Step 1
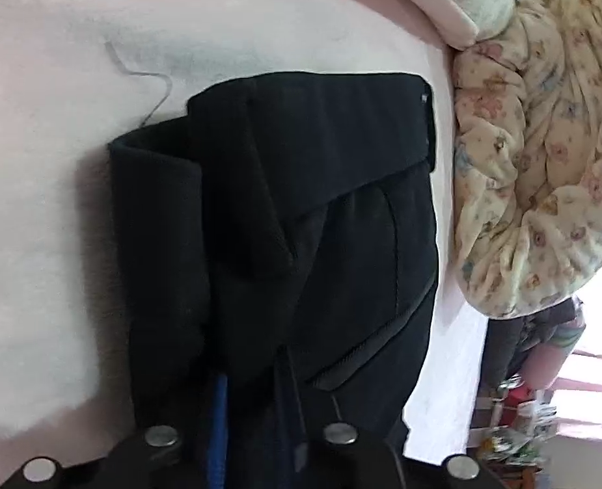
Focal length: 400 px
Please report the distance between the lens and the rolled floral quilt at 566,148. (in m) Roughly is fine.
0.44 m
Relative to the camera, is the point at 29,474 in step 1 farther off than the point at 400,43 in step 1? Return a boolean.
False
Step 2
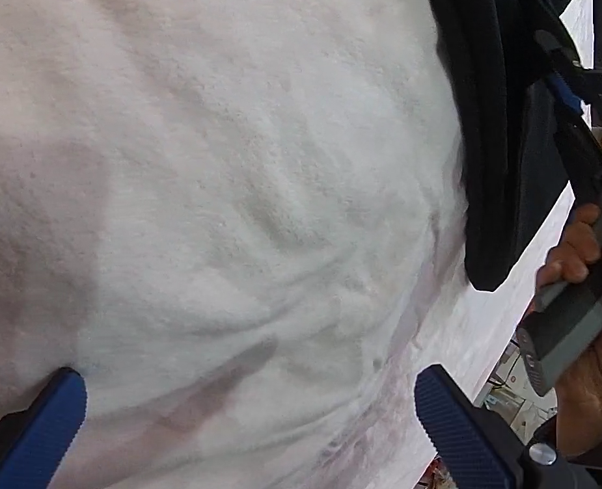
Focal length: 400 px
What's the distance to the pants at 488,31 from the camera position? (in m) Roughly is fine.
0.18 m
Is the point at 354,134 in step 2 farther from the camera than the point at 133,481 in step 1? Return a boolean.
True
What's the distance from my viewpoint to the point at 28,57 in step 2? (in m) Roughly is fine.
0.06 m
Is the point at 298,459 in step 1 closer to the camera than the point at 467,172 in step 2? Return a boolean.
True
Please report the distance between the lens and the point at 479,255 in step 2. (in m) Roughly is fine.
0.36 m
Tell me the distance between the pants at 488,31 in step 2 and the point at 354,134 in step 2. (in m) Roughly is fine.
0.11 m
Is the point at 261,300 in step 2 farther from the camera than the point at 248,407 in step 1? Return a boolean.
True
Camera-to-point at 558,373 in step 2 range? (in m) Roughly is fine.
0.18 m
